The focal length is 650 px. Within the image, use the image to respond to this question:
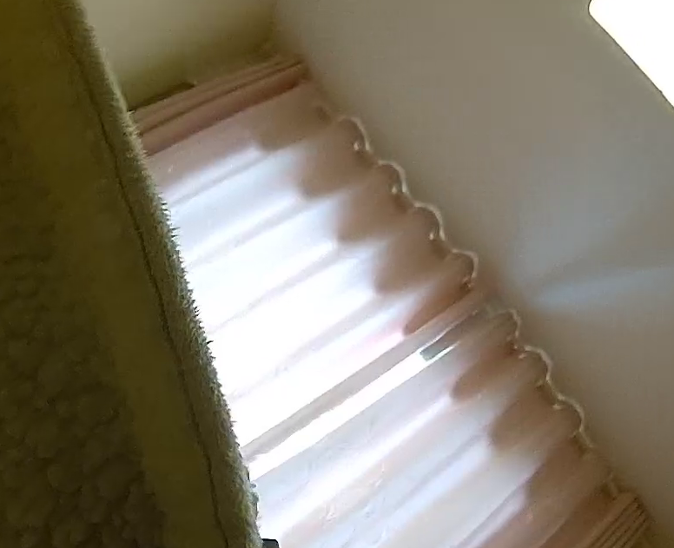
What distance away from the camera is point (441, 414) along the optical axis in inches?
94.87

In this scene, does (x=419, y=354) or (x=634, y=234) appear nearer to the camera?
(x=634, y=234)

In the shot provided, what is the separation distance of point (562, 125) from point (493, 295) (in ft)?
3.011

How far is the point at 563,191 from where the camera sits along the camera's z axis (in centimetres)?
214.4

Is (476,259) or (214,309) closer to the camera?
(214,309)

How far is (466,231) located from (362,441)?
38.73 inches

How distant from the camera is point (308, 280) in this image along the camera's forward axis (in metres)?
2.488

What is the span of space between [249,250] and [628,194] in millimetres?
1385

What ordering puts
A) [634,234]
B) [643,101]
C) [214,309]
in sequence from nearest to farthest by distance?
[643,101] < [634,234] < [214,309]

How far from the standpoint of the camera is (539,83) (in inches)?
78.65

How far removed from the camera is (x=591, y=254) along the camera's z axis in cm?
215.7

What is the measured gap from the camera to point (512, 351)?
104.68 inches

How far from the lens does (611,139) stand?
187.0 centimetres

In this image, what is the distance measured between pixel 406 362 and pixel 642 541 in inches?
54.48

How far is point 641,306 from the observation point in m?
2.062

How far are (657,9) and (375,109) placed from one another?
1497mm

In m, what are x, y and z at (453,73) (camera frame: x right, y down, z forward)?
(0.436, -0.741, 2.281)

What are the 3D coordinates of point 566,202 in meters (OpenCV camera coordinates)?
(0.794, -0.271, 2.155)

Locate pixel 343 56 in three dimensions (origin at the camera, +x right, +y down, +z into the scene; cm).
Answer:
(5.1, -94.2, 270.6)

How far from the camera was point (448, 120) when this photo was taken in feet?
7.974

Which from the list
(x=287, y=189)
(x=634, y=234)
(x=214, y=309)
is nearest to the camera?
(x=634, y=234)

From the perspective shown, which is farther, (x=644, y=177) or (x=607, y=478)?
(x=607, y=478)

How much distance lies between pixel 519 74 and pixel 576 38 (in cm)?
28.8
